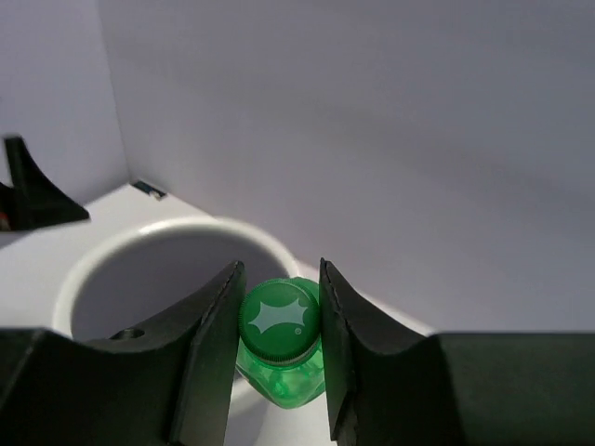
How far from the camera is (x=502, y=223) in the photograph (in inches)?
21.74

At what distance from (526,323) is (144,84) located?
89.7 centimetres

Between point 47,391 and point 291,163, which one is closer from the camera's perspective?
point 47,391

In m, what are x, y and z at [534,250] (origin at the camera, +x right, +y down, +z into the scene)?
(0.358, 0.033, 0.546)

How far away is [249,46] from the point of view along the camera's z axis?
62.6 cm

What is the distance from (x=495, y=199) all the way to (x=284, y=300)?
513 millimetres

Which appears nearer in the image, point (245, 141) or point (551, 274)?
point (551, 274)

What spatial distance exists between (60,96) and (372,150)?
66.1cm

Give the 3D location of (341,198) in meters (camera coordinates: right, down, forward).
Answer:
(0.082, -0.057, 0.684)

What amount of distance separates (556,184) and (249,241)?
1.379ft

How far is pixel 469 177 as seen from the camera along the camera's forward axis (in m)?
0.54

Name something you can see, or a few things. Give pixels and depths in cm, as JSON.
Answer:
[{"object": "bin", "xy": [112, 255], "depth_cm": 41.5}, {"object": "green bottle", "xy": [280, 347], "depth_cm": 12.2}]

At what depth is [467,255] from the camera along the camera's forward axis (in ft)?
1.99

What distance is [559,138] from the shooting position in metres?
0.46

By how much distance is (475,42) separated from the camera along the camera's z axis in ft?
1.50

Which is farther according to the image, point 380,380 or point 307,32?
point 307,32

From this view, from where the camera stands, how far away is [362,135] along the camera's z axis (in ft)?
1.97

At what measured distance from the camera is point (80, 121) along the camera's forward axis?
0.82 meters
